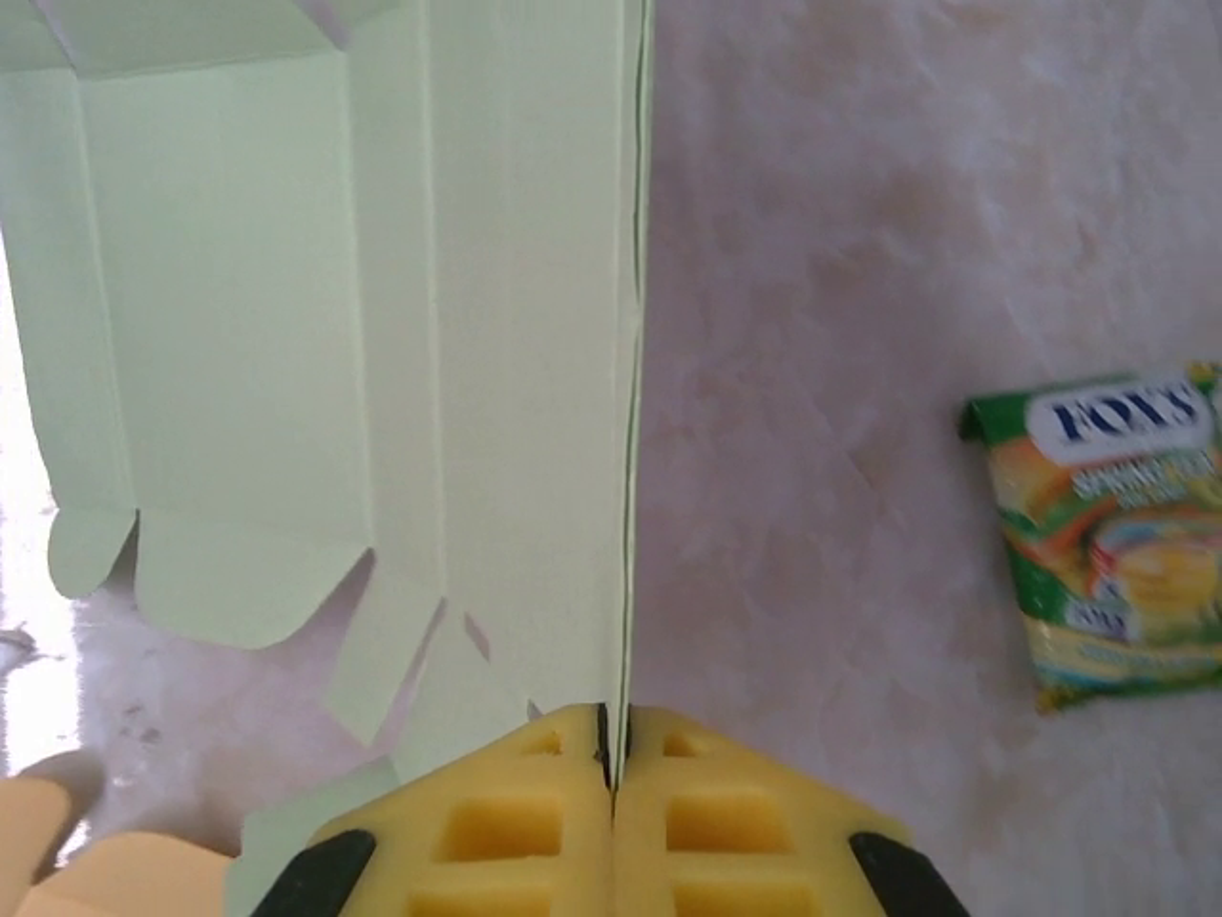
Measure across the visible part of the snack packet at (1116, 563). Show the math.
Actual size: about 14.0 cm
Endpoints: (1088, 381), (1137, 693)
Size in the image = sqrt((1137 - 1088)^2 + (693 - 381)^2) = 316 px
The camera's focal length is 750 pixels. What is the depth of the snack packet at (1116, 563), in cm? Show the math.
Distance = focal length * actual size / size in the image = 750 * 14.0 / 316 = 33.2 cm
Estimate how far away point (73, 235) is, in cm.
22.5
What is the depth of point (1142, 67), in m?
0.400
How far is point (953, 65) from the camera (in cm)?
37.7
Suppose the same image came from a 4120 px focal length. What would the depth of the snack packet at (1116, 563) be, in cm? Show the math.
Distance = focal length * actual size / size in the image = 4120 * 14.0 / 316 = 182.5 cm
